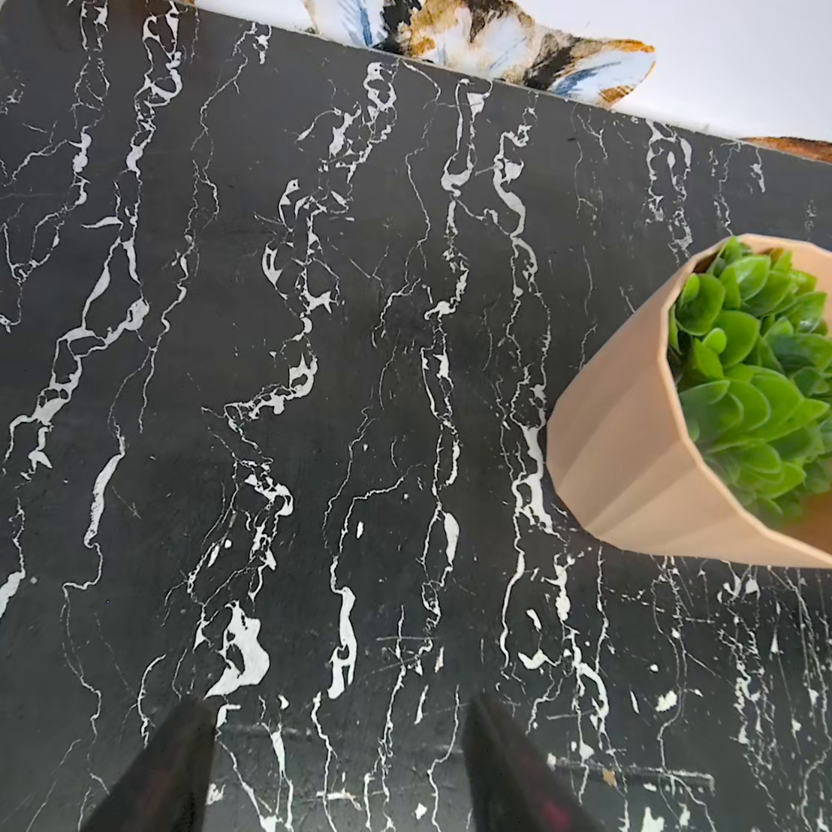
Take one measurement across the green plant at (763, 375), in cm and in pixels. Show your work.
True span ~ 10.2 cm
Opposite edges: (700, 272), (831, 484)
Span in pixels = sqrt((831 - 700)**2 + (484 - 272)**2) = 249 px
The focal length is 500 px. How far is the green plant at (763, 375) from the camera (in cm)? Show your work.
Depth = focal length * true span / span in pixels = 500 * 10.2 / 249 = 20.5 cm
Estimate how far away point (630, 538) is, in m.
0.263
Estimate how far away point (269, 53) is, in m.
0.365
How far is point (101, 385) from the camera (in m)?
0.285
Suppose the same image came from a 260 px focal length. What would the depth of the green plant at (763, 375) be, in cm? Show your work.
Depth = focal length * true span / span in pixels = 260 * 10.2 / 249 = 10.7 cm
